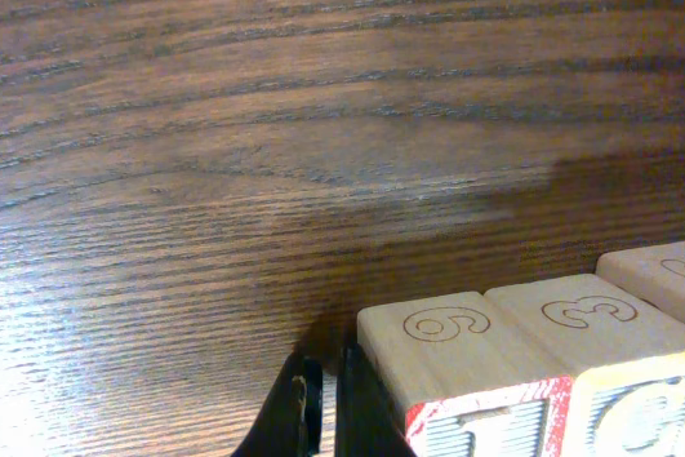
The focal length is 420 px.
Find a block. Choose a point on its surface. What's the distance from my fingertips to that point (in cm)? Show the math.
Where the fingertips would meet: pixel (309, 373), depth ~ 9.5 cm
Block: pixel (476, 385), depth ~ 7.0 cm
Ahead = object depth - fingertip depth = 7.0 - 9.5 = -2.5 cm
Right of the fingertips ~ 2.8 cm
Down from the fingertips ~ -0.7 cm
Straight-line distance = sqrt(ahead**2 + right**2 + down**2) = sqrt((-2.5)**2 + 2.8**2 + (-0.7)**2) = 3.8 cm
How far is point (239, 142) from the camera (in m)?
0.079
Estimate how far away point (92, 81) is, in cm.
7.1
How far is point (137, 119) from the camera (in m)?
0.074
